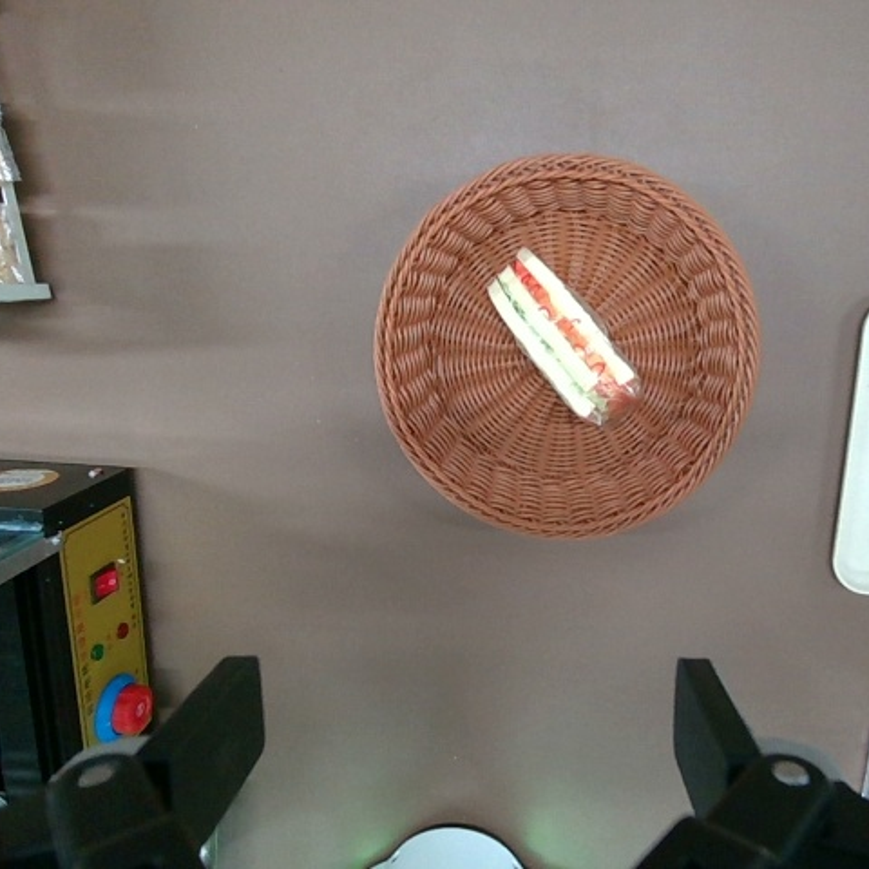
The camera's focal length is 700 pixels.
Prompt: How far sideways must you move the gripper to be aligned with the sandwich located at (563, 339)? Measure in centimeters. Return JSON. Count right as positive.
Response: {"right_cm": 4.0}

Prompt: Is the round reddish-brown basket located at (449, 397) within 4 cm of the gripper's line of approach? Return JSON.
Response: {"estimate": false}

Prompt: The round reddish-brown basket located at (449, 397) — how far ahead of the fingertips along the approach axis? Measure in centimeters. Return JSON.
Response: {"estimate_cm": 43.9}

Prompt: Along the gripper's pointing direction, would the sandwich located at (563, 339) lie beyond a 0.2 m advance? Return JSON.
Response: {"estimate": true}

